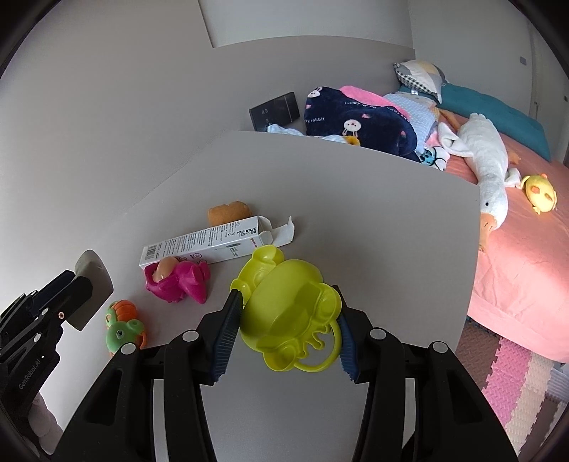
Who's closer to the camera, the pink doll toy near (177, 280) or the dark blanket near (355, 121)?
Pretty sure it's the pink doll toy.
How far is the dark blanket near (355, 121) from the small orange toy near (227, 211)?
Approximately 39.7 centimetres.
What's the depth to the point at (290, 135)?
That's 37.1 centimetres.
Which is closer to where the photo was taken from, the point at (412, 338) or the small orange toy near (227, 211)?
The nearer one is the point at (412, 338).
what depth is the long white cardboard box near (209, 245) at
Roughly 19.0 centimetres.
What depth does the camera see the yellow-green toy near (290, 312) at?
Its depth is about 9.2 centimetres.
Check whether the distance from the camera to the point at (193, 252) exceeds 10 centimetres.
Yes.
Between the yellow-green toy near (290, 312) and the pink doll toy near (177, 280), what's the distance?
The distance is about 12.0 centimetres.
